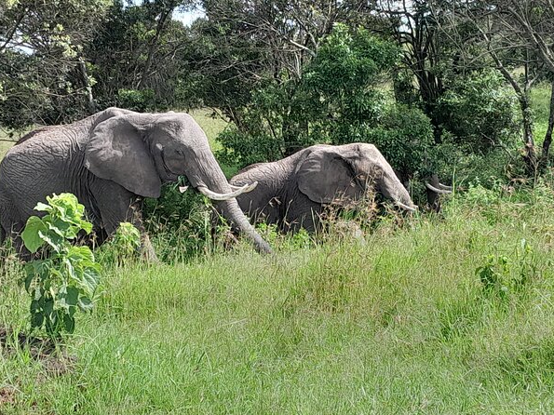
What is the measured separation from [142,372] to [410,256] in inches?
176

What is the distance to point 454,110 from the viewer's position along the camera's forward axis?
26.9 m

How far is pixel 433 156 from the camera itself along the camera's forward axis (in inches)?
948

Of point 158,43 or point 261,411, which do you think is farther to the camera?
point 158,43

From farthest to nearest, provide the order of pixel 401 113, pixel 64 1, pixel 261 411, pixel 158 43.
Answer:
pixel 158 43 → pixel 64 1 → pixel 401 113 → pixel 261 411

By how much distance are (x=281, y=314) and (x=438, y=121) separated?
1798 cm

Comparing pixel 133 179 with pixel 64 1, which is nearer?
pixel 133 179

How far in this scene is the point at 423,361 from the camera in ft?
29.4

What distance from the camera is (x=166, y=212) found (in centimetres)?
1878

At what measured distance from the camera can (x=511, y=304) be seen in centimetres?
990

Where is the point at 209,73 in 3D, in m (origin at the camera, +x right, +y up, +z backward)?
(-1.48, 2.93, -30.37)

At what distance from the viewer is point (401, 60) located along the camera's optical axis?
28.7 meters

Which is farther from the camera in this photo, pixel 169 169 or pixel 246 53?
pixel 246 53

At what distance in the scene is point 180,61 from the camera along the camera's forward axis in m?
34.8

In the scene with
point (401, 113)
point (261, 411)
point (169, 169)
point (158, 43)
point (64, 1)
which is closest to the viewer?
point (261, 411)

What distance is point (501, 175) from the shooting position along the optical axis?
25.6 metres

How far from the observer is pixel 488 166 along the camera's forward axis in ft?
85.4

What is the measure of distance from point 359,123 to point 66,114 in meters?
12.0

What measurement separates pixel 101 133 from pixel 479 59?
34.5 feet

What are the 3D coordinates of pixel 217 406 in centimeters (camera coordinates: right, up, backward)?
(-33, -111, -783)

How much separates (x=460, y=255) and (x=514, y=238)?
3.44 ft

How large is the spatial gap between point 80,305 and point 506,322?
2.89m

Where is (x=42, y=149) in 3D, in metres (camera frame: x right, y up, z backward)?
(-3.16, 0.78, -18.83)
